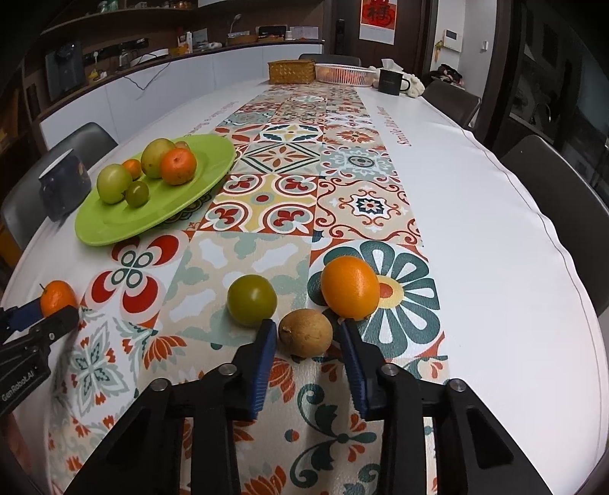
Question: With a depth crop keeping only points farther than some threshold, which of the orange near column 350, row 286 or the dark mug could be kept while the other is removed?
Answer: The dark mug

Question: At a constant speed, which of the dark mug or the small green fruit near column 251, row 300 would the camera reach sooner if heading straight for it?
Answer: The small green fruit

